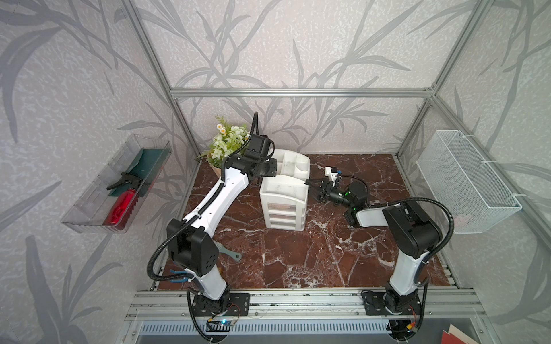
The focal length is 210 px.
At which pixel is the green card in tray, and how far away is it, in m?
(149, 161), 0.777 m
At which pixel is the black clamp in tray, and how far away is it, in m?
(135, 181), 0.666 m
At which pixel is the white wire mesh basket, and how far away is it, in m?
(478, 192), 0.618 m
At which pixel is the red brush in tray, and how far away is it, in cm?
(118, 216), 56.6 cm
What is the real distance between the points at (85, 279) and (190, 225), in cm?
43.1
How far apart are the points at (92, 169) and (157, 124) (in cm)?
35.8
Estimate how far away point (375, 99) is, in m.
1.018
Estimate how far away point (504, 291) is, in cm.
66.8
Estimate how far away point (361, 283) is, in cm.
79.9
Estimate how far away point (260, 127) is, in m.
1.137
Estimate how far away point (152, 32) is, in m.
0.788
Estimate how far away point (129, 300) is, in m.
0.752
